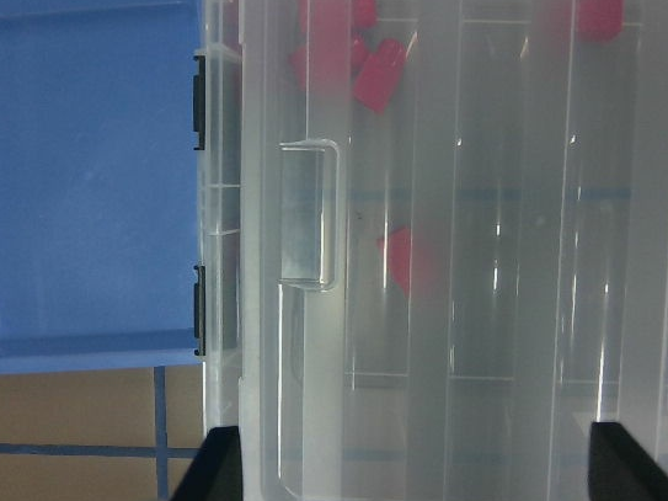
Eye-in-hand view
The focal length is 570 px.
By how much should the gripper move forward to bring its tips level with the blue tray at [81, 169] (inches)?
Estimated 14 in.
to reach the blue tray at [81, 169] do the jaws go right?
no
